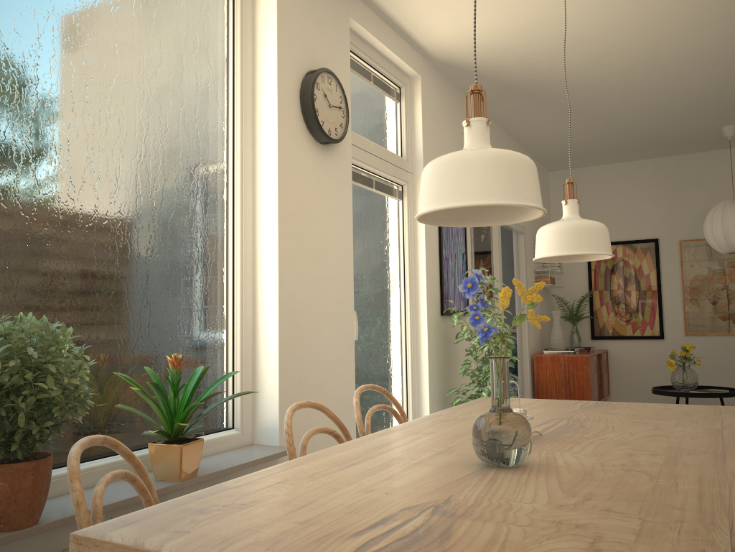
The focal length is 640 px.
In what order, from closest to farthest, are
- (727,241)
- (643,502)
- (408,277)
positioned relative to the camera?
(643,502) < (408,277) < (727,241)

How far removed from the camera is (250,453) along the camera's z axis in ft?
8.51

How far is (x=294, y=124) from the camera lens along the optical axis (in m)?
2.99

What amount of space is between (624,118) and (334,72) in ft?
11.7

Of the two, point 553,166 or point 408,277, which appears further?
point 553,166

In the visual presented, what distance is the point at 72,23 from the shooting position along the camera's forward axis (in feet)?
7.07

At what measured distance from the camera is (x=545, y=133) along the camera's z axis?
6262mm

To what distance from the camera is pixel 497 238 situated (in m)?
5.77

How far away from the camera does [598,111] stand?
563 centimetres

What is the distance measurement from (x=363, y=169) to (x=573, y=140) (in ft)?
11.6

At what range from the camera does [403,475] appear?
118 cm

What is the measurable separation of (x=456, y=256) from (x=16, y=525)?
3.59m

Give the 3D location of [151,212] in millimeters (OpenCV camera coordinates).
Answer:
(-819, -223, 2416)

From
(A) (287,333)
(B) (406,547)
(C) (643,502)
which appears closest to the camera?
(B) (406,547)

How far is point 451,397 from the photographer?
4552mm

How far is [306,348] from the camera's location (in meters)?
2.96

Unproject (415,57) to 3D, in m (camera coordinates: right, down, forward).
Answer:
(0.33, -1.45, 4.33)

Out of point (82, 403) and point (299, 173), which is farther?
point (299, 173)

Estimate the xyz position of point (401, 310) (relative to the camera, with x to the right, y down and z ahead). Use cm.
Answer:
(22, 25, 417)

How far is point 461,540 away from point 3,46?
6.40ft

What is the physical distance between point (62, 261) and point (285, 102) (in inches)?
50.8

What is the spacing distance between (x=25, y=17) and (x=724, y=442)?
2.30m
